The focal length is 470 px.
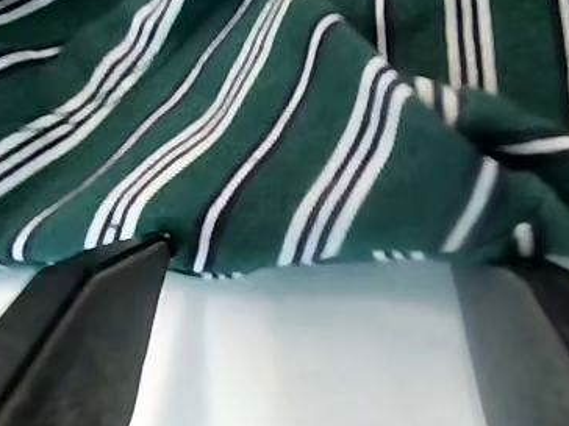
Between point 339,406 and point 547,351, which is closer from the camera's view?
point 547,351

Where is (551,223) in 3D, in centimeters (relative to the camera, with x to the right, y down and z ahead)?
(4.3, 0.2, 7.6)

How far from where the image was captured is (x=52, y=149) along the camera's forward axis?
12.4 cm

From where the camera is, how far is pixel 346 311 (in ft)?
0.35

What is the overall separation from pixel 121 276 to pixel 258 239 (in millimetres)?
28

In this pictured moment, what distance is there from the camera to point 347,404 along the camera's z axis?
0.333 feet

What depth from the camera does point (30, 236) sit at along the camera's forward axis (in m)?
0.12

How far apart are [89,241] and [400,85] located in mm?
75

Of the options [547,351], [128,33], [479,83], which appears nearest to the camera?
[547,351]

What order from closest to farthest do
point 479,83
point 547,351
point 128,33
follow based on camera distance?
point 547,351 < point 479,83 < point 128,33

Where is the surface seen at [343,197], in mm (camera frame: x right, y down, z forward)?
(11, -3, 85)

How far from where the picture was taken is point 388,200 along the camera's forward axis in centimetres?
8.1

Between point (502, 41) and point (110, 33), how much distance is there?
3.97 inches

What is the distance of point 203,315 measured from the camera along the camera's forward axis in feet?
0.37

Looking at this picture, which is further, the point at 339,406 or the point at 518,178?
the point at 339,406

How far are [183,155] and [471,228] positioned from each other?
0.212 ft

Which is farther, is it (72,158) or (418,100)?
(72,158)

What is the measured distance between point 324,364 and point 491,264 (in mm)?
47

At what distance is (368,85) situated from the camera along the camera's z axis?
0.289 feet

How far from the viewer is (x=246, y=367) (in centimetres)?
11.0

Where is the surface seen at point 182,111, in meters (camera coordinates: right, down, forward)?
(-0.025, -0.025, 0.116)

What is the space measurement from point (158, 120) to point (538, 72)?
0.09 m

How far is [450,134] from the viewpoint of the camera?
0.08 m
